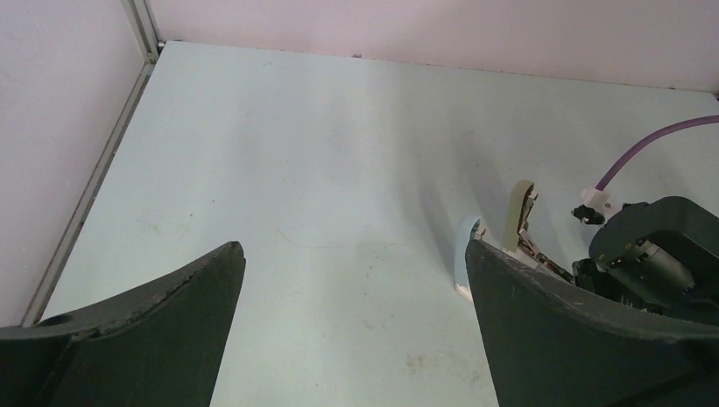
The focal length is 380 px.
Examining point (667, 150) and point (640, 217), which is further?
point (667, 150)

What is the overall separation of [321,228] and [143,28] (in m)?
0.485

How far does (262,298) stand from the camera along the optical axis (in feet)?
1.395

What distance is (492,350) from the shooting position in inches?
4.73

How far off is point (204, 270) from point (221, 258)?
1.3 centimetres

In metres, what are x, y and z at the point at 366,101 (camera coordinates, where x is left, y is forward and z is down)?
(-0.012, 0.634, -0.171)

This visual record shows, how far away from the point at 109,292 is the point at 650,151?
33.18 inches

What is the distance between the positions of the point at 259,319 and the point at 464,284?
244mm

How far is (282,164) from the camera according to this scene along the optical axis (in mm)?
537

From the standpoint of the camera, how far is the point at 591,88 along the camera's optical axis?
740mm

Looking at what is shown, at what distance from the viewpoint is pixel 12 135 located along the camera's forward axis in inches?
15.53

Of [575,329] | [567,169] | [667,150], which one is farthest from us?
[667,150]

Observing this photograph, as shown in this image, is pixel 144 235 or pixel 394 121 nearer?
pixel 144 235

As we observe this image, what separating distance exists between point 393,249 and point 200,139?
0.320m

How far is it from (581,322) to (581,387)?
13 mm

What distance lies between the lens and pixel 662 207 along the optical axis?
0.815 ft

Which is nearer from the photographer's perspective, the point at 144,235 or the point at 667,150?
the point at 144,235

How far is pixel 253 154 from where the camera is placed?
54.1cm

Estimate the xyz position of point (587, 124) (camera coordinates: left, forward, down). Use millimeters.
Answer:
(-411, 673, -142)

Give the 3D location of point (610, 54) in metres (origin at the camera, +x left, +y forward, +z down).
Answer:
(-0.491, 0.726, -0.291)

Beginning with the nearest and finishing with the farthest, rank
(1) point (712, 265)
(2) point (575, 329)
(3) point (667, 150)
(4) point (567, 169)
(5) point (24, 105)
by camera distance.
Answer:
(2) point (575, 329), (1) point (712, 265), (5) point (24, 105), (4) point (567, 169), (3) point (667, 150)

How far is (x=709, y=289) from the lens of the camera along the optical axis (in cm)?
24.1

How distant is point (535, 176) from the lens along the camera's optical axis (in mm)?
586
